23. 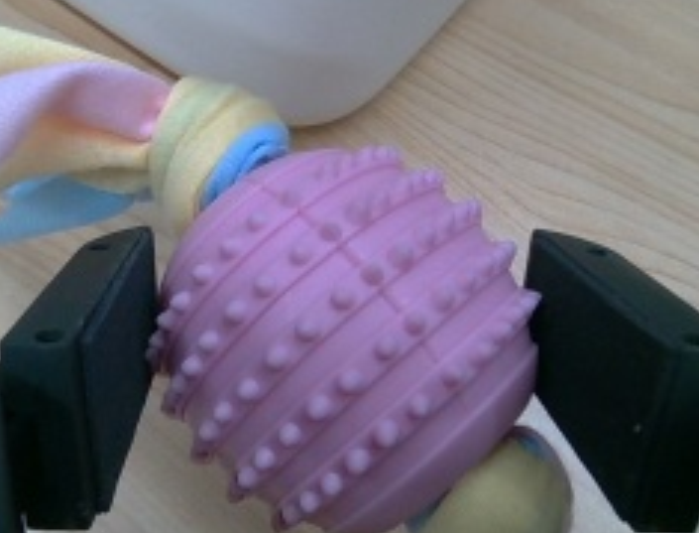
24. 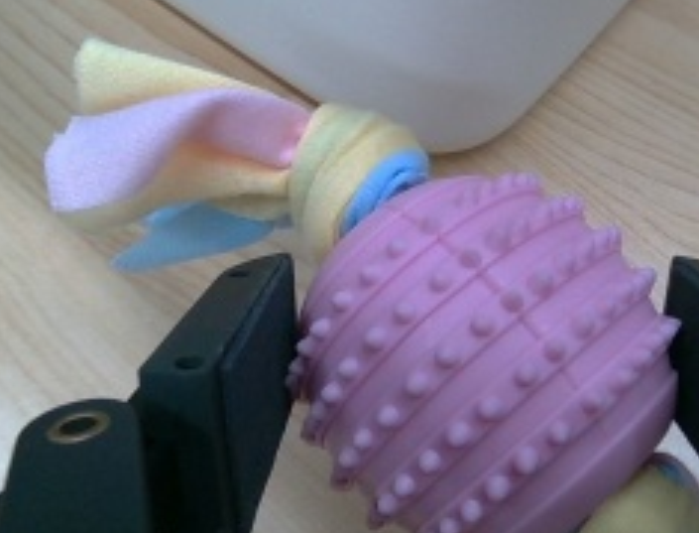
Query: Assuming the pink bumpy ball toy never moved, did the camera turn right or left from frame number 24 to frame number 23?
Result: right
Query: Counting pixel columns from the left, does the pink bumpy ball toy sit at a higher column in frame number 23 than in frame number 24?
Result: no
